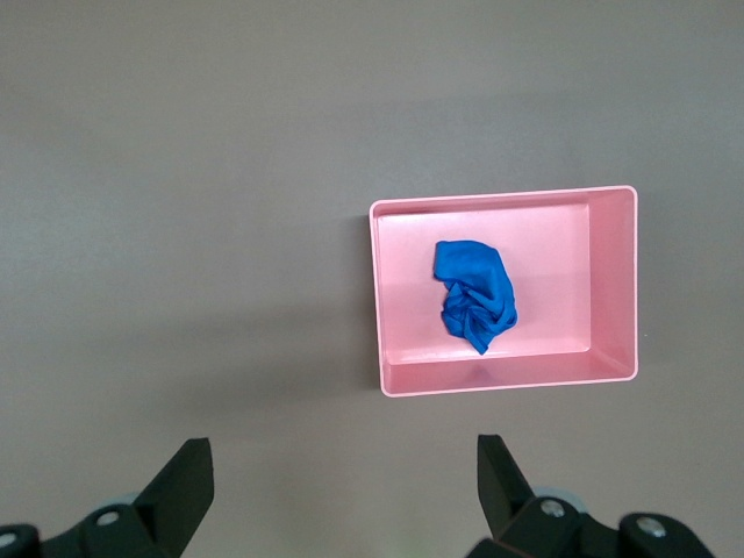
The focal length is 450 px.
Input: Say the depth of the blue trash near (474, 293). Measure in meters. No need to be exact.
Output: approximately 0.58 m
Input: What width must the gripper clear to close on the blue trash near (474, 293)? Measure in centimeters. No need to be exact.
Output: approximately 9 cm
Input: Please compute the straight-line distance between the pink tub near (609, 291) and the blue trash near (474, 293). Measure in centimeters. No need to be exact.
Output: approximately 18 cm
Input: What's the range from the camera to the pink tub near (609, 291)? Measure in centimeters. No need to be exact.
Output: approximately 58 cm
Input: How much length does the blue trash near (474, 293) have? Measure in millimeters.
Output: approximately 150 mm
